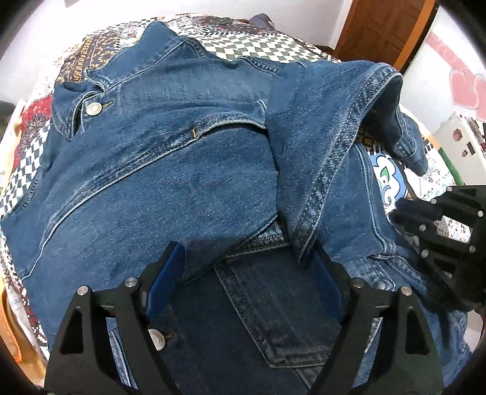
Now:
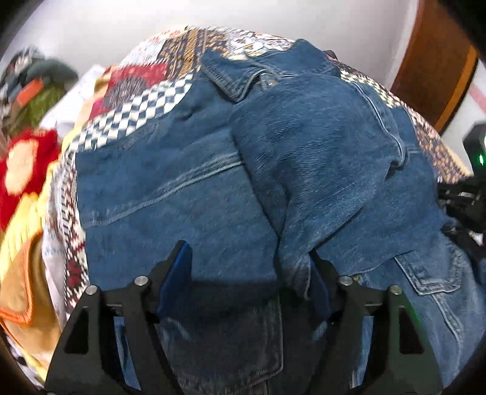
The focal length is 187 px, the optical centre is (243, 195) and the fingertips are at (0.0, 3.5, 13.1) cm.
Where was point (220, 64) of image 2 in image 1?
[60, 102]
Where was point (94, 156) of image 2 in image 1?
[10, 221]
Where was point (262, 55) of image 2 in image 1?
[107, 64]
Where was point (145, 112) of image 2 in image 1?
[34, 163]
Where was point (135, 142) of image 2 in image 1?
[27, 201]
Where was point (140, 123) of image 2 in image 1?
[32, 176]
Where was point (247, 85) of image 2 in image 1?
[72, 123]
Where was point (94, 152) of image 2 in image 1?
[9, 217]
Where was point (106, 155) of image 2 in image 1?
[15, 218]
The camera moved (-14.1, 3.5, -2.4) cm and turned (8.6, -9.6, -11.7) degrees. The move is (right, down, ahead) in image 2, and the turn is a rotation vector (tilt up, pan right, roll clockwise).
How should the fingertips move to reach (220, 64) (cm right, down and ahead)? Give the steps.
Match in image 1: (60, 102)
Lens distortion: too large to triangulate
Estimated depth ≈ 19.2 cm
Right of the camera ≈ -3.0 cm
Down from the camera ≈ -16.6 cm
From the fingertips = (right, down, depth) − fingertips = (-3.0, -16.6, 19.2) − (0.0, 3.5, 13.1) = (-3.0, -20.1, 6.1) cm
Between the fingers? no
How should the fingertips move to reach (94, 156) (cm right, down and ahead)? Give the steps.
Match in image 1: (10, 221)
Lens distortion: too large to triangulate
Estimated depth ≈ 17.0 cm
Right of the camera ≈ -18.1 cm
Down from the camera ≈ -4.8 cm
From the fingertips = (right, down, depth) − fingertips = (-18.1, -4.8, 17.0) − (0.0, 3.5, 13.1) = (-18.1, -8.3, 3.9) cm
Between the fingers? no
